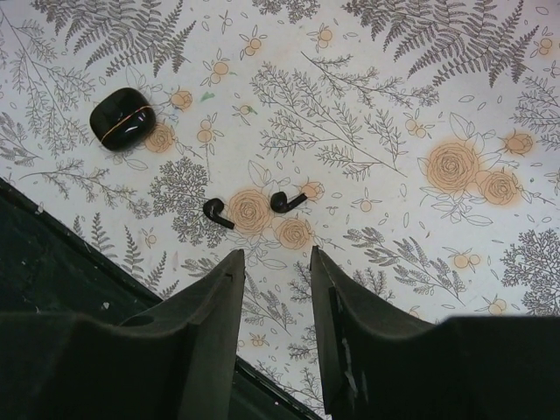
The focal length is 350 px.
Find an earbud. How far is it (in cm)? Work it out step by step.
Location: (213, 207)
Edges: (206, 201), (233, 228)
Apparent size = sqrt((233 - 206)^2 + (228 - 201)^2) = 38 px
Actual size ≈ 3.1 cm
Distance = focal length * actual size / apparent size = 350 * 3.1 / 38 = 28.6 cm
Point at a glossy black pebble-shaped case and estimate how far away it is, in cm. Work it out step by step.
Location: (121, 122)
Edges: (97, 137), (147, 102)
Apparent size = sqrt((147 - 97)^2 + (137 - 102)^2) = 61 px
Actual size ≈ 5.1 cm
Distance = focal length * actual size / apparent size = 350 * 5.1 / 61 = 29.3 cm
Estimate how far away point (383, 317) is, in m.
0.077
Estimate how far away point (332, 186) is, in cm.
29.0
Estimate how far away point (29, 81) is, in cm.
31.6
